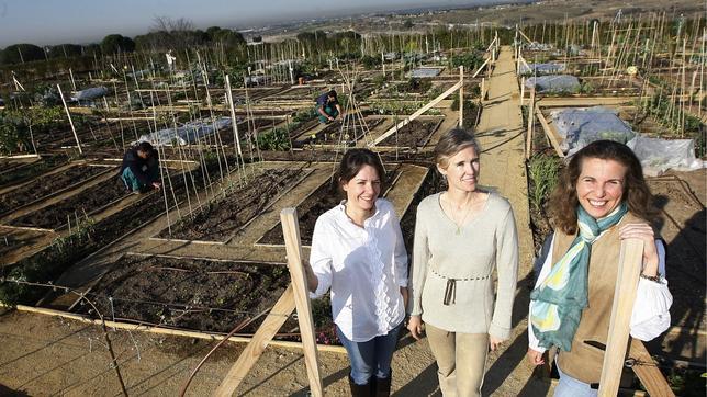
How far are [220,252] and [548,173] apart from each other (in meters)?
4.08

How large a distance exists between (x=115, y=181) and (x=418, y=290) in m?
6.79

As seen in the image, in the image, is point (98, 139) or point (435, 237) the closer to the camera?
point (435, 237)

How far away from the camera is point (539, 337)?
1.83m

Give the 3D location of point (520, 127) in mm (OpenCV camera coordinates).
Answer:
(3259, -1378, 8609)

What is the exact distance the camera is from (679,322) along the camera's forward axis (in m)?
3.35

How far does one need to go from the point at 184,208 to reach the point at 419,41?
21241 millimetres

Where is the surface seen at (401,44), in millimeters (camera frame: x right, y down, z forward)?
(2566, -8289, 23766)

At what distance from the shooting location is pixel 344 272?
2.01 metres

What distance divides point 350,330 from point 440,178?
4634 mm

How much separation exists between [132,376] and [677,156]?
701 cm

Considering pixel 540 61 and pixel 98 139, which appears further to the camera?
pixel 540 61

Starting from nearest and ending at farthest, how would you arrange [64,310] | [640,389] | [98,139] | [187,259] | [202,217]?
[640,389] < [64,310] < [187,259] < [202,217] < [98,139]

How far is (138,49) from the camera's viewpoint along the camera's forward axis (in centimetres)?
2923

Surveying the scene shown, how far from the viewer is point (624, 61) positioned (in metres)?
14.3

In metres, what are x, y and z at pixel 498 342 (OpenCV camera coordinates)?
(0.63, 0.63, 1.93)

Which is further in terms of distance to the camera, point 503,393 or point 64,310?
point 64,310

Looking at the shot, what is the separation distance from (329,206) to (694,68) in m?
13.4

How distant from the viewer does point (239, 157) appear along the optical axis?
800cm

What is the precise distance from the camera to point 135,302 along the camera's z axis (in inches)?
163

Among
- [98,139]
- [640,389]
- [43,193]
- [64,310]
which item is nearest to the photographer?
[640,389]

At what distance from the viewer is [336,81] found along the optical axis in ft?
52.2

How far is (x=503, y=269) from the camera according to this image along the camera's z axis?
1.88 m
